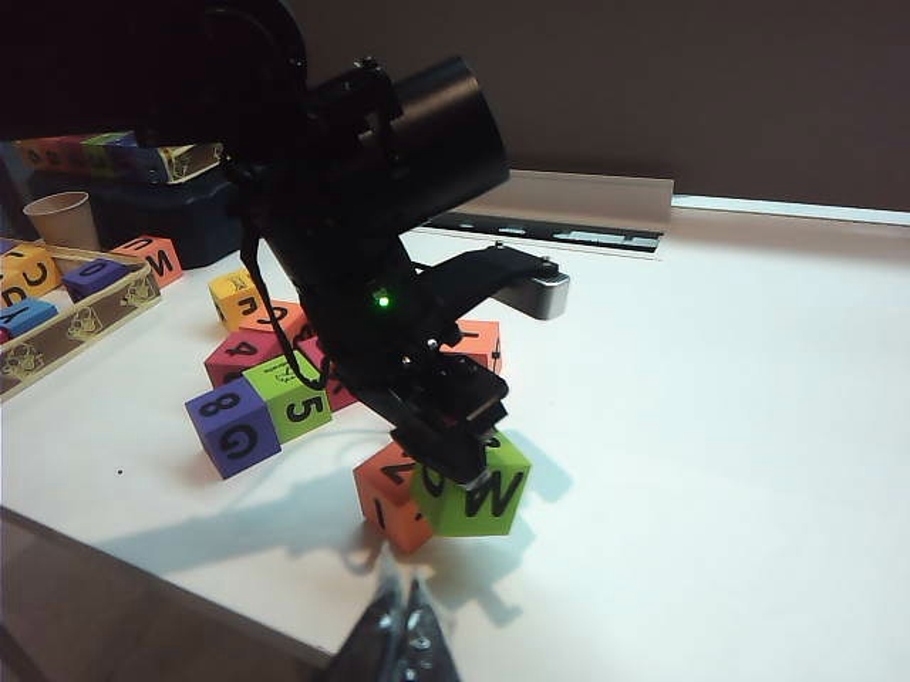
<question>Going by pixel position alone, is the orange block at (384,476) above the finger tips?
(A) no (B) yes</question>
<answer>(B) yes</answer>
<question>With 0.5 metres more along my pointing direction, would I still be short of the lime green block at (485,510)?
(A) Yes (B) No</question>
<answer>(B) No</answer>
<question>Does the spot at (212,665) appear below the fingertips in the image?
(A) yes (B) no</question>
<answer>(A) yes</answer>
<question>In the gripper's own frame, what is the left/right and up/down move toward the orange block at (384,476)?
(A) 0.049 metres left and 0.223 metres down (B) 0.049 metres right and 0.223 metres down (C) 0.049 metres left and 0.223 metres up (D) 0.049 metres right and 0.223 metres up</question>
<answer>(A) 0.049 metres left and 0.223 metres down</answer>
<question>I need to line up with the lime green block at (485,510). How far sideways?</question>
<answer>0.018 metres right</answer>
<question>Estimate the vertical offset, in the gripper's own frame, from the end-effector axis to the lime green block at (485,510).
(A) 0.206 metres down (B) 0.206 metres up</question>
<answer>(A) 0.206 metres down</answer>
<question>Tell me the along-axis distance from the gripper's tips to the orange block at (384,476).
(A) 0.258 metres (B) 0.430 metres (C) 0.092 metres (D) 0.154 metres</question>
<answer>(A) 0.258 metres</answer>
